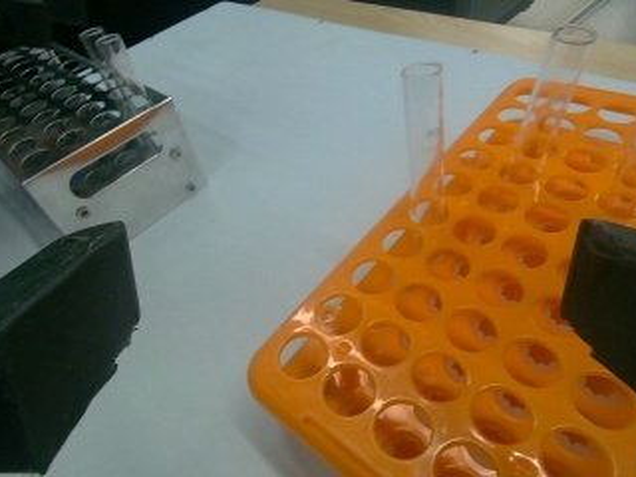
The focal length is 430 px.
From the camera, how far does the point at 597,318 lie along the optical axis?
0.250ft

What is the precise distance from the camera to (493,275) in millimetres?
174

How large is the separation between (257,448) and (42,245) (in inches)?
9.16

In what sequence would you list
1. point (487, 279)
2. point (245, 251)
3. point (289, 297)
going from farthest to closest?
point (245, 251), point (289, 297), point (487, 279)

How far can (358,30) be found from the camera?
0.47 metres

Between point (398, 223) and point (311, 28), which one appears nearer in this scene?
point (398, 223)

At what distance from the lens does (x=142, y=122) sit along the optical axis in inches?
10.72

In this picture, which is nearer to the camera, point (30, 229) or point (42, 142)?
point (42, 142)

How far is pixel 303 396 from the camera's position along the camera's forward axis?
0.15 meters

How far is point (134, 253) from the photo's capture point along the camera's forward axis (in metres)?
0.29

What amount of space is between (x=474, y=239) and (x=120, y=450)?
0.19m

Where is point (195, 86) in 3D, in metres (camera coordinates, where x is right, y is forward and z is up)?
(-0.126, 0.446, 0.157)

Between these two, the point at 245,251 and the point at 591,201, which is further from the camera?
the point at 245,251

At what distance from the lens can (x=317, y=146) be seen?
1.109ft

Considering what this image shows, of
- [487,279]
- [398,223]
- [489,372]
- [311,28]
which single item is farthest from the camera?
[311,28]

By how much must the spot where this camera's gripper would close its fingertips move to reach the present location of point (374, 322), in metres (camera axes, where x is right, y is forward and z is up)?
(0.013, 0.055, -0.026)

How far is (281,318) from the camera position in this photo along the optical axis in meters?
0.23

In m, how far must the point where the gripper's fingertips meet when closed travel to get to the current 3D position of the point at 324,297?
0.07

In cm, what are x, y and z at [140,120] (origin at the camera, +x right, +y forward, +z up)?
(-11.2, 27.1, 7.5)

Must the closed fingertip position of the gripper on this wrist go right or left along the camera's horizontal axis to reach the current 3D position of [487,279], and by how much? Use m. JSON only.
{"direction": "right", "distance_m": 0.060}

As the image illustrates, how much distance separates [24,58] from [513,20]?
78.42 inches

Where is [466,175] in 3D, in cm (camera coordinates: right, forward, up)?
(7.3, 21.4, 3.1)

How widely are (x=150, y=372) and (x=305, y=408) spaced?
11.5 cm

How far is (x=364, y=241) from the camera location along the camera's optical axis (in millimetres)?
196

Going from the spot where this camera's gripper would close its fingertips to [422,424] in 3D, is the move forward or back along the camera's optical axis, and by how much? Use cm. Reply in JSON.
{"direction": "forward", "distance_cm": 2.9}

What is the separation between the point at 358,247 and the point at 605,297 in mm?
125

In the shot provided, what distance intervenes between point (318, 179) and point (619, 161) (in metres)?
0.18
